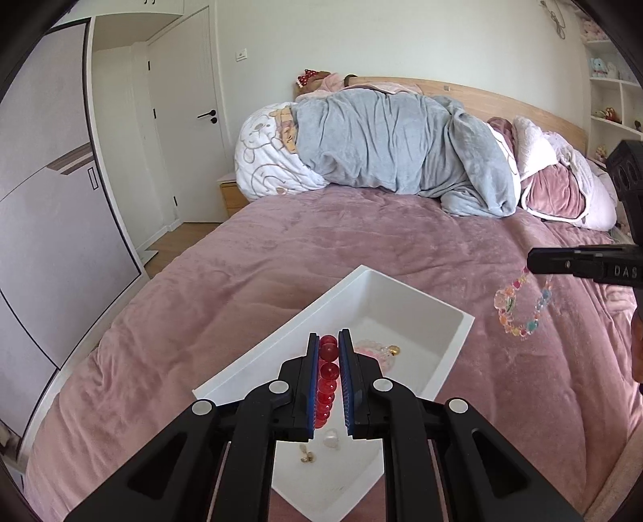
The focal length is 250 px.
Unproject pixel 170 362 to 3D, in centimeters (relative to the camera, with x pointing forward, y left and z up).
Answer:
(32.0, 24.3, -13.5)

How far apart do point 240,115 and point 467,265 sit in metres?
1.713

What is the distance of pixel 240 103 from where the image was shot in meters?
1.342

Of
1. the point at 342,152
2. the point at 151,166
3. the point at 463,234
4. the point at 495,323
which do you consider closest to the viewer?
the point at 495,323

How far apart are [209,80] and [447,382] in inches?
84.00

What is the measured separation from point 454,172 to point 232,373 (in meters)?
0.844

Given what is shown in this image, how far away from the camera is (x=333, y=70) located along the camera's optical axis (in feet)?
3.501

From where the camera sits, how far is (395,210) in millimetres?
758

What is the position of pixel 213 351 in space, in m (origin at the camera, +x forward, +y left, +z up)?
(0.349, 0.173, -0.116)

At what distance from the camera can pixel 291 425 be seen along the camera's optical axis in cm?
6.6

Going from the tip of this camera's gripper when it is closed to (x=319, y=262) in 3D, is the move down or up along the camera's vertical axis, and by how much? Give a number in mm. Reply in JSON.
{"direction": "up", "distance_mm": 67}

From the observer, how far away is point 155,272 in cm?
158.3

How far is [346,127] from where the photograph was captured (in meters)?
0.761

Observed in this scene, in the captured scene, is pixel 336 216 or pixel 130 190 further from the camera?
pixel 130 190

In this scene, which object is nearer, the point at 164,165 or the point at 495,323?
the point at 495,323

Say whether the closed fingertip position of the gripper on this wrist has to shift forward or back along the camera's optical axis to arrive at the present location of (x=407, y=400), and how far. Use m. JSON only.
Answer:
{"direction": "back", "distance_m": 0.060}

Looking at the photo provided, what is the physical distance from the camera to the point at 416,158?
0.771m

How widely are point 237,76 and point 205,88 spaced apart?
310 mm

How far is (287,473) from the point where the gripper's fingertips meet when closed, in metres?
0.217

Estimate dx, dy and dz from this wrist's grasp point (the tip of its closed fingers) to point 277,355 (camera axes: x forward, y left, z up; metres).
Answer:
(0.141, 0.053, -0.055)

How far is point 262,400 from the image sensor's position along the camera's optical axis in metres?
0.072

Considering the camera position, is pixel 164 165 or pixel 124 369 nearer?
pixel 124 369

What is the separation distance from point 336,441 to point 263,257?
16.46 inches

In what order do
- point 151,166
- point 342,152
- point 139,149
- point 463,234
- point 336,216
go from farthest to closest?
point 151,166 > point 139,149 > point 342,152 > point 336,216 > point 463,234

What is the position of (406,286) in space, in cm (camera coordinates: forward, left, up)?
(32.8, -11.3, -1.3)

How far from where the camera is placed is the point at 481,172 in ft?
1.983

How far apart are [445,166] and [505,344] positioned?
0.645 meters
